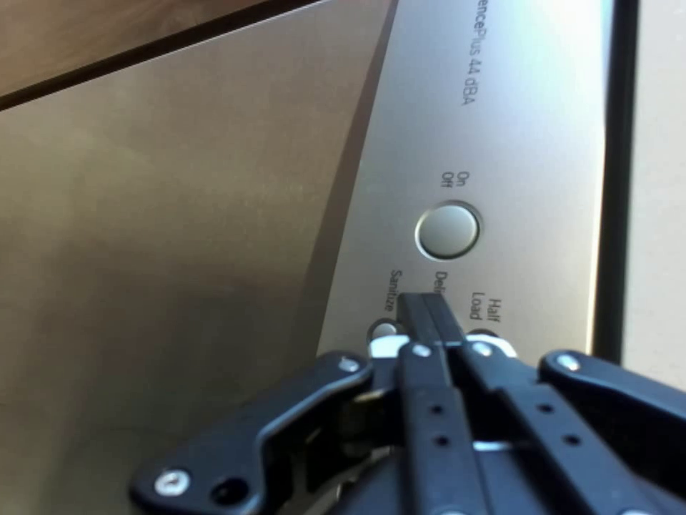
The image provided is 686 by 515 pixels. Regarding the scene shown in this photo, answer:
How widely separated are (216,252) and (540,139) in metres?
0.165

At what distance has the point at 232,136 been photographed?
294mm

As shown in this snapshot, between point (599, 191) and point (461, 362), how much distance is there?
0.285ft

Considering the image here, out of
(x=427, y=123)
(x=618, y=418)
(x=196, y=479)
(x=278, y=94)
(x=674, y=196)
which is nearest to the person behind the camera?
(x=196, y=479)

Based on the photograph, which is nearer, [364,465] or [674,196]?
[364,465]

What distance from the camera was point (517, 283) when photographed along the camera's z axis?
0.175 meters

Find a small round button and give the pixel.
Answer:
[384, 329]

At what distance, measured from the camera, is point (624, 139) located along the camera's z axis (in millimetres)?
178

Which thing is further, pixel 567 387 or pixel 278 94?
pixel 278 94

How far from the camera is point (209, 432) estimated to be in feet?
0.320

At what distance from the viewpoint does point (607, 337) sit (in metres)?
0.160

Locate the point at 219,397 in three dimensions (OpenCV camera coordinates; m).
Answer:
(-0.059, 0.066, 0.246)

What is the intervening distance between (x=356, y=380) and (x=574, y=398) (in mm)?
47

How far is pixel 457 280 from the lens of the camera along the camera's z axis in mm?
186

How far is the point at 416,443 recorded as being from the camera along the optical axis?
8.8cm

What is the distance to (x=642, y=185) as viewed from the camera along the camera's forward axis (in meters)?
0.168

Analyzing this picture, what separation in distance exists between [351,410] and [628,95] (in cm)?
14.5

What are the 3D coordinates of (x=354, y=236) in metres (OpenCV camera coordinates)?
(0.004, -0.009, 0.217)
